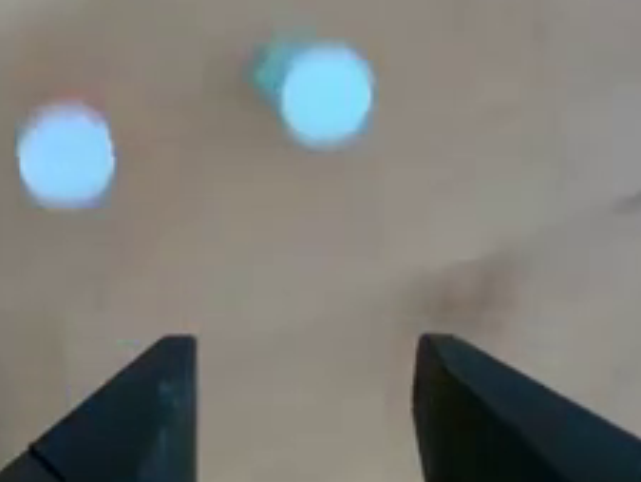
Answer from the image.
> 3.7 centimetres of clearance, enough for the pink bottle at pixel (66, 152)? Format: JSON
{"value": true}
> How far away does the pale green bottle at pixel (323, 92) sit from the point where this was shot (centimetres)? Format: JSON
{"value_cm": 26.1}
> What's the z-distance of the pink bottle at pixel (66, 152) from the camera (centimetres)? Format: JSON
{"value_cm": 25.9}
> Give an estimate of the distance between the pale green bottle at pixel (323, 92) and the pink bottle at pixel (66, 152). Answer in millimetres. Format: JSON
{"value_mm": 74}
